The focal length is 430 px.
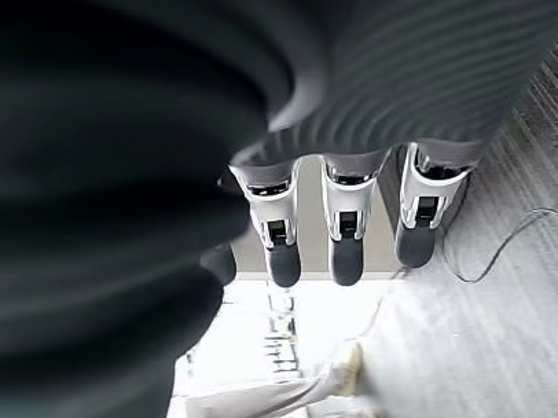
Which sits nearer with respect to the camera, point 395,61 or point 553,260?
point 395,61

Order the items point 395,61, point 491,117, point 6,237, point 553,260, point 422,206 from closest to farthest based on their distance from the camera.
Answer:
point 6,237 → point 395,61 → point 491,117 → point 422,206 → point 553,260

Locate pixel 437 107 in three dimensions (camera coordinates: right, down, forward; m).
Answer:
(0.030, -0.019, 0.083)

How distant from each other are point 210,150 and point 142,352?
0.03 m

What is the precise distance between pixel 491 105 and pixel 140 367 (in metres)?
0.08

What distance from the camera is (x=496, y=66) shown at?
7.8 centimetres

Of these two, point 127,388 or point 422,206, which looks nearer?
point 127,388

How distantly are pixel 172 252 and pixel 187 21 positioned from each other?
2.9cm

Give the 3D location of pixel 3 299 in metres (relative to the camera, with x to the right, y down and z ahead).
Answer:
(-0.032, 0.011, 0.051)

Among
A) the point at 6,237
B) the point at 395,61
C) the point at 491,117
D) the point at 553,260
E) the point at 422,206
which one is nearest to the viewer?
the point at 6,237

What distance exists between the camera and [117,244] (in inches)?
2.13

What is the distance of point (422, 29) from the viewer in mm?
68

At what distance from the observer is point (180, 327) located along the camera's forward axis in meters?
0.07

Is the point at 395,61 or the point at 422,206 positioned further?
the point at 422,206

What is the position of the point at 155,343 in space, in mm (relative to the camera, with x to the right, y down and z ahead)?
(-18, 20, 62)

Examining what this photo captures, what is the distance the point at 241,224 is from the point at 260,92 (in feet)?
0.07

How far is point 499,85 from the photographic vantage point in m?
0.08

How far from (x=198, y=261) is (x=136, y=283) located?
0.046 ft

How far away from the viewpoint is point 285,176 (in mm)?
132

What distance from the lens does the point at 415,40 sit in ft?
0.23

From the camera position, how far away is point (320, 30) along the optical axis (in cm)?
6.4

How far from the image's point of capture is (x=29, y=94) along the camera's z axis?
0.05m
